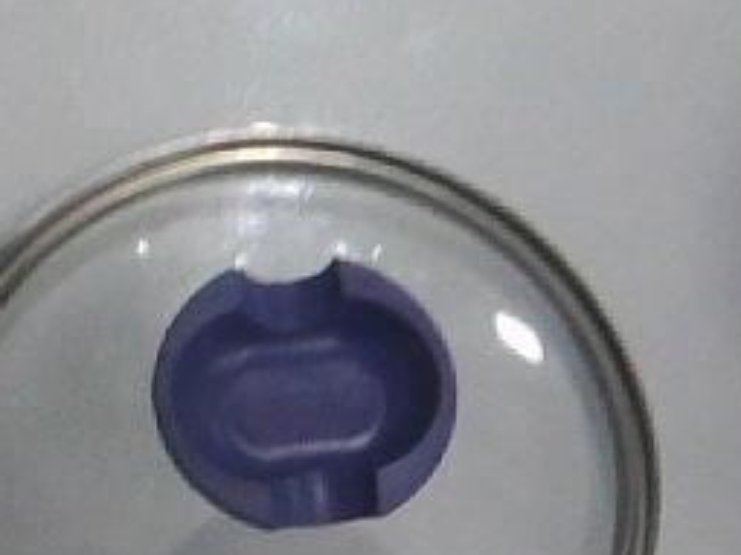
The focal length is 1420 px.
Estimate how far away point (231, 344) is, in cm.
28.9
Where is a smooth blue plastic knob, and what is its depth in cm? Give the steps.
Pixel: (300, 396)
Opposite edges: (155, 408), (453, 383)
Size in the image = √((453 - 155)² + (408 - 383)²) = 299 px
Actual size ≈ 6.0 cm
Depth = focal length × actual size / size in the image = 1420 × 6.0 / 299 = 28.5 cm
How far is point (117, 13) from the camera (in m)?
0.379
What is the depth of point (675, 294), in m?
0.364
